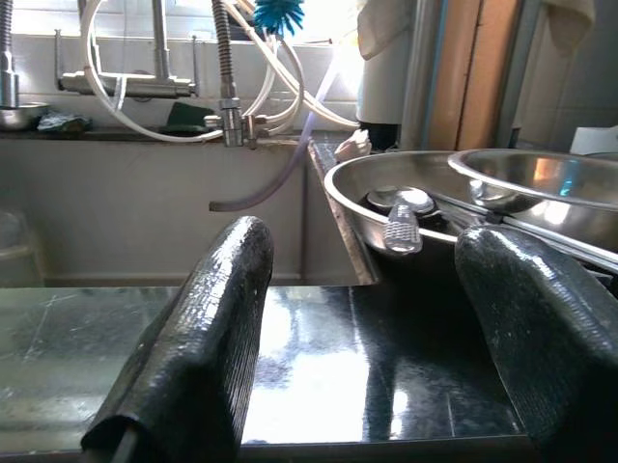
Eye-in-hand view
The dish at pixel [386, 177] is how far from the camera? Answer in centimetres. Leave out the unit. 28.1
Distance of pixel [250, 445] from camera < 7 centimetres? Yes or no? No
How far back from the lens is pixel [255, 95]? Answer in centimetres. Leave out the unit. 57.1
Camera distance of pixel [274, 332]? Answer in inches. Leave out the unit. 5.9
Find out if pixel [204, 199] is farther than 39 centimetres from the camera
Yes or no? Yes
